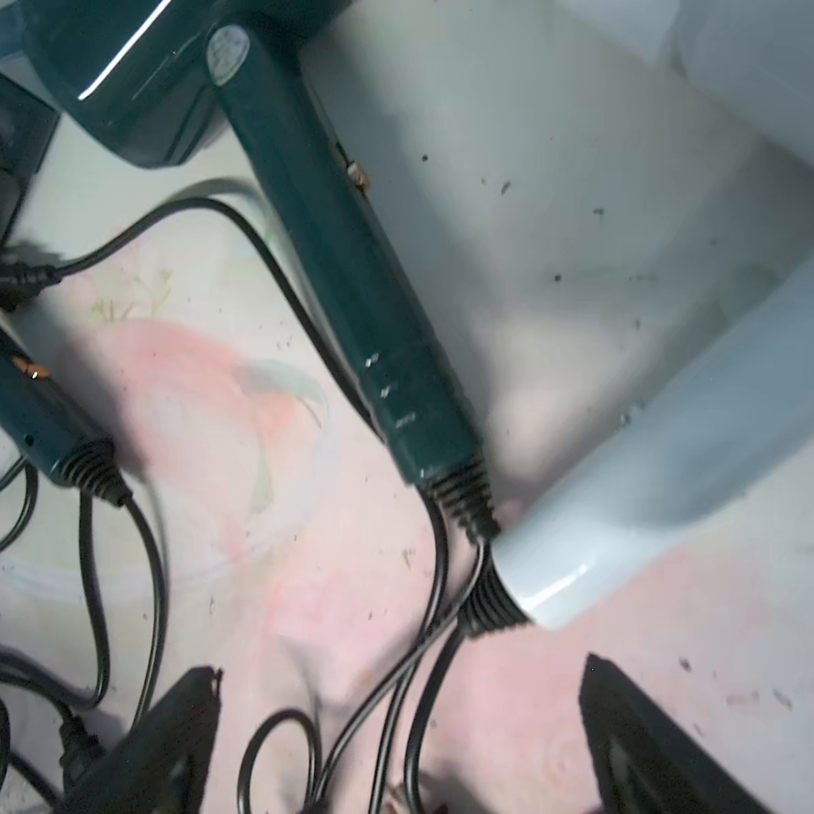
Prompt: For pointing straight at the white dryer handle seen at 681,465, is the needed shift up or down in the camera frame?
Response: up

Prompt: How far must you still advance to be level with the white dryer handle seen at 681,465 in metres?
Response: ~0.040 meters

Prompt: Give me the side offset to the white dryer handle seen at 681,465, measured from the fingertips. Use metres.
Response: 0.077 meters right

